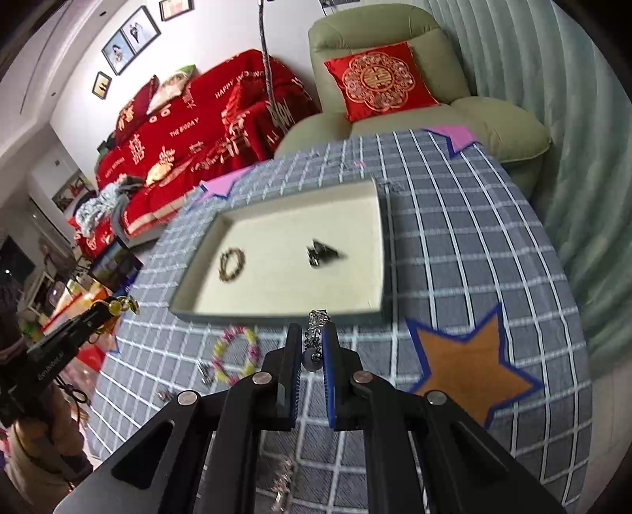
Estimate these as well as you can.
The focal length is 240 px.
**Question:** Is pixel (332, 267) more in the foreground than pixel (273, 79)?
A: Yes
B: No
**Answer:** A

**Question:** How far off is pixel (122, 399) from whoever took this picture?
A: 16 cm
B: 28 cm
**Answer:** B

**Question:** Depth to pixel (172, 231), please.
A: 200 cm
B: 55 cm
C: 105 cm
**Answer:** B

